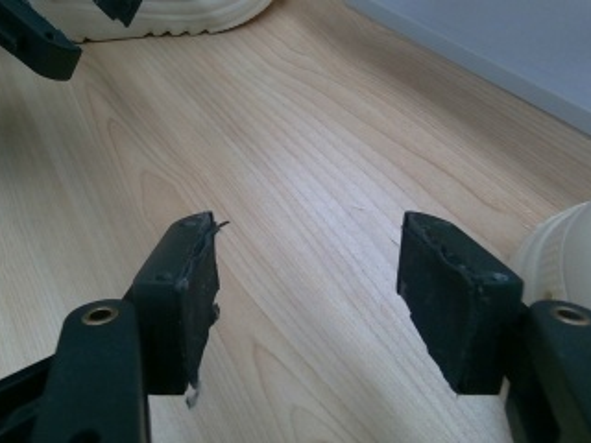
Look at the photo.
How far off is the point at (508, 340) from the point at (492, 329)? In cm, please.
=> approx. 0.4 cm
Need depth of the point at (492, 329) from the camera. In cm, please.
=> approx. 7.5 cm
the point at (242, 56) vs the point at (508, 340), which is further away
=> the point at (242, 56)
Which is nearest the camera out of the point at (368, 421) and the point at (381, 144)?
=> the point at (368, 421)
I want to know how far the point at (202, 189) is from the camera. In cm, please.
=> approx. 22.5 cm
